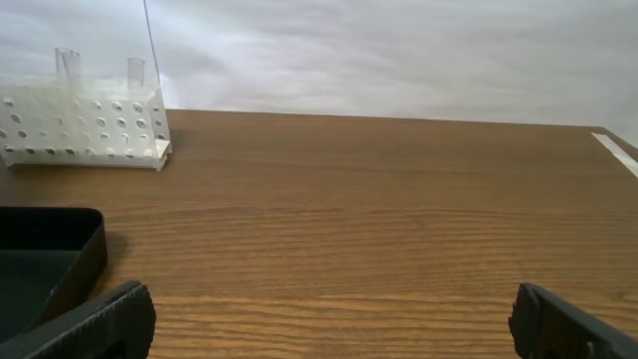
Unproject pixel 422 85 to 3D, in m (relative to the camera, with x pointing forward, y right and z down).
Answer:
(0.608, 0.171, -0.154)

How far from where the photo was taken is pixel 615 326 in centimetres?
29.0

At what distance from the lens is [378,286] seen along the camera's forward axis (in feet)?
1.039

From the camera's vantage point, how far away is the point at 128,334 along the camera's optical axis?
8.5 cm

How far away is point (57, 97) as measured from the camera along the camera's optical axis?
40.7 cm

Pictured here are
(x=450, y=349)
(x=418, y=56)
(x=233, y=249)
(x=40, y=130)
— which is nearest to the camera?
(x=450, y=349)

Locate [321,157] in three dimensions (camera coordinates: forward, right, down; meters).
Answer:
(0.504, 0.004, -0.030)

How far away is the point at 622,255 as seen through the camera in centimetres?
36.8

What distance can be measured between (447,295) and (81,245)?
12.62 inches

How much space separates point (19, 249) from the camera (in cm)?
32.5

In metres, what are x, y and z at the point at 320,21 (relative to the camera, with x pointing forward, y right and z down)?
(0.551, 0.003, -0.232)

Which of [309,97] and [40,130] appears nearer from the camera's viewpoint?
[40,130]

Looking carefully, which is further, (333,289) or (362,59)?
(362,59)

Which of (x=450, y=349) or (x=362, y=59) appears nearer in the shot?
(x=450, y=349)

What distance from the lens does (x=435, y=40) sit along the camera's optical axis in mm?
569

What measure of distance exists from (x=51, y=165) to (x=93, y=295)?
23.4 cm

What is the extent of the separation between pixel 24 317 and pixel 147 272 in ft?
0.276

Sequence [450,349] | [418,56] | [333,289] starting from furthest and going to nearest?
[418,56] > [333,289] > [450,349]

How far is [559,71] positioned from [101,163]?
27.24 inches

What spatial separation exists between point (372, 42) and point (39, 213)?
1.540 feet

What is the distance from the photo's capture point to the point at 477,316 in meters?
0.295

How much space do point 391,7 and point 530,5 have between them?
210 mm

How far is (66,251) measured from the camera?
0.327 meters
